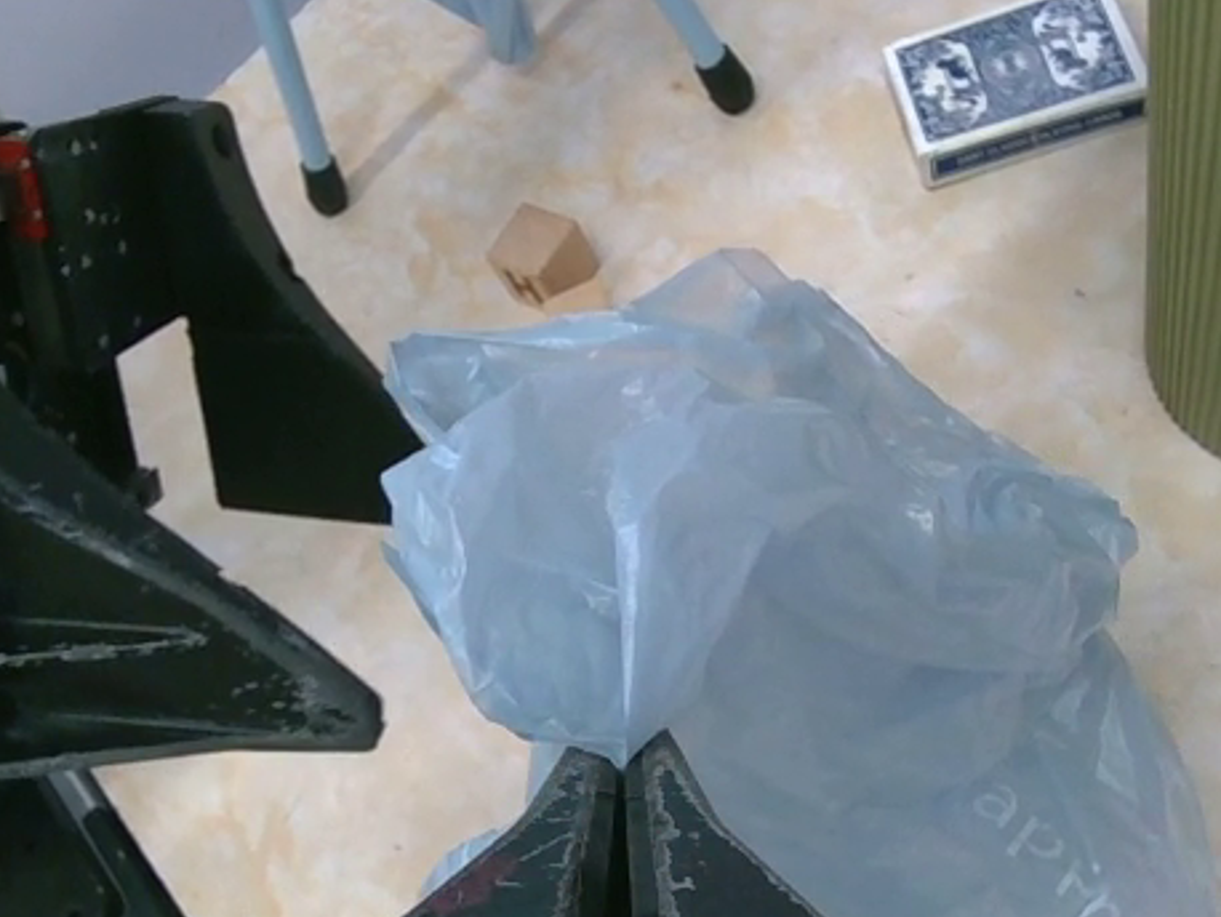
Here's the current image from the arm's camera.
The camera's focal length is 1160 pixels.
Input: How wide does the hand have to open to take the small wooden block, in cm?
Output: 3.8 centimeters
